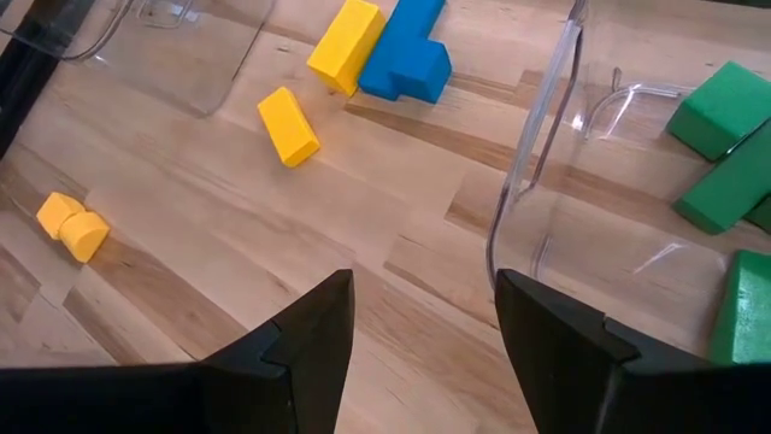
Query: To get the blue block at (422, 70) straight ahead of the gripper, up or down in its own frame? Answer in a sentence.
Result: To aim directly at the blue block at (422, 70), the end effector must shift, in its own frame, up.
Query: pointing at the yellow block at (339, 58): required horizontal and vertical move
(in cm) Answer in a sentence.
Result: That's 5.0 centimeters to the left and 6.5 centimeters up.
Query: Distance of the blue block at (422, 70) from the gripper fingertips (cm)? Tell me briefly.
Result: Approximately 18.4 centimeters.
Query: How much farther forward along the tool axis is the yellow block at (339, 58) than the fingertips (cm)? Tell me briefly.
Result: Looks like 20.7 centimeters.
